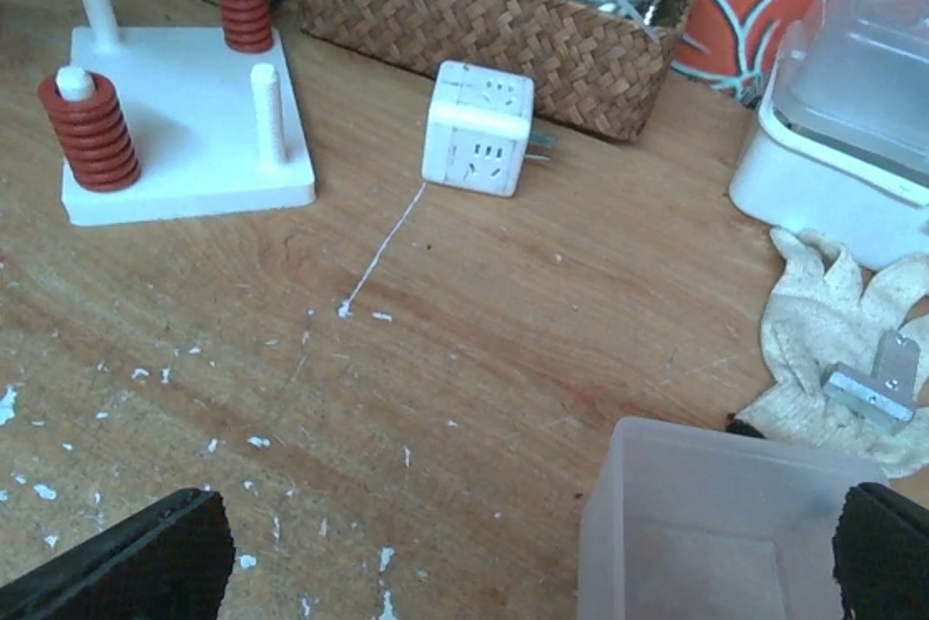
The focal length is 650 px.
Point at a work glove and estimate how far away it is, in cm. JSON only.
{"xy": [865, 349], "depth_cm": 38.0}
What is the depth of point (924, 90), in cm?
35.1
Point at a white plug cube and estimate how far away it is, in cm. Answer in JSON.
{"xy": [479, 128], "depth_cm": 35.8}
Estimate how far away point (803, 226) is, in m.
0.427
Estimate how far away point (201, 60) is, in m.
0.400
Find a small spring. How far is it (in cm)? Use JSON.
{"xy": [243, 2], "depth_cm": 39.0}
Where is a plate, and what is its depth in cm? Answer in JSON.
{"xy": [185, 173], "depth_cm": 33.9}
